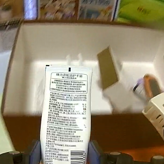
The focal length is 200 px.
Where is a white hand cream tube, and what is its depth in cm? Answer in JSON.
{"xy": [66, 121], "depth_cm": 16.3}
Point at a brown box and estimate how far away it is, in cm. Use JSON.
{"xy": [119, 132], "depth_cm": 28.6}
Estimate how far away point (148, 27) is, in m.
0.42
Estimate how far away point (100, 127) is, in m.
0.27
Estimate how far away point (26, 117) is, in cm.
24.2
